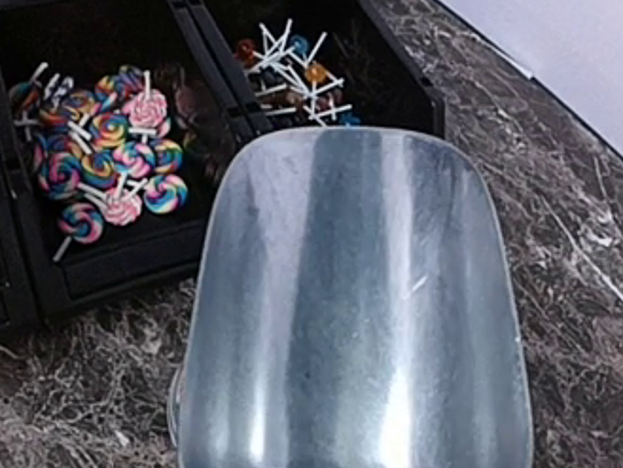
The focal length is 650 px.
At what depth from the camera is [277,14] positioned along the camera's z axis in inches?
17.03

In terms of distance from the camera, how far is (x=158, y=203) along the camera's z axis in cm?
36.7

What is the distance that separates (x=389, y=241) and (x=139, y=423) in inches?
8.51

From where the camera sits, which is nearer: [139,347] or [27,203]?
[27,203]

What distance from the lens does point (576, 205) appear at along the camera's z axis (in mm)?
473

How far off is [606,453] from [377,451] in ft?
1.049

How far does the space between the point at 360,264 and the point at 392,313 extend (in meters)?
0.013

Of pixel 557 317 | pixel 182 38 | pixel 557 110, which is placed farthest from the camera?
pixel 557 110

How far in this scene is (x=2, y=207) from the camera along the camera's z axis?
0.270m

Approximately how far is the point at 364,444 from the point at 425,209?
53 millimetres

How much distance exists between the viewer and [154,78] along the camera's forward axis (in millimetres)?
392

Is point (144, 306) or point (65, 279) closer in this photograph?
point (65, 279)

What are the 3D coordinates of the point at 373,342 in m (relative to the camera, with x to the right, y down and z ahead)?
(0.012, 0.021, 0.126)

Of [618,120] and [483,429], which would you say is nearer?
[483,429]

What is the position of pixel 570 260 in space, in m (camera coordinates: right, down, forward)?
(0.186, 0.017, 0.440)

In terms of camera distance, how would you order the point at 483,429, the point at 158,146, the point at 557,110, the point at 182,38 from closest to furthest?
1. the point at 483,429
2. the point at 182,38
3. the point at 158,146
4. the point at 557,110

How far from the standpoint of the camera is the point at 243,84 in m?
0.334

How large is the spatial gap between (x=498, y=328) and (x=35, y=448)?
0.253 m

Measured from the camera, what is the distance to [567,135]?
51.4cm

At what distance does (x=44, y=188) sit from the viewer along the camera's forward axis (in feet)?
1.122

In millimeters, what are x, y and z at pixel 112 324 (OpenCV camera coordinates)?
(-105, 46, 328)

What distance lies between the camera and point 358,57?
420 mm

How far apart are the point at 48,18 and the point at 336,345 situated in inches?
12.18
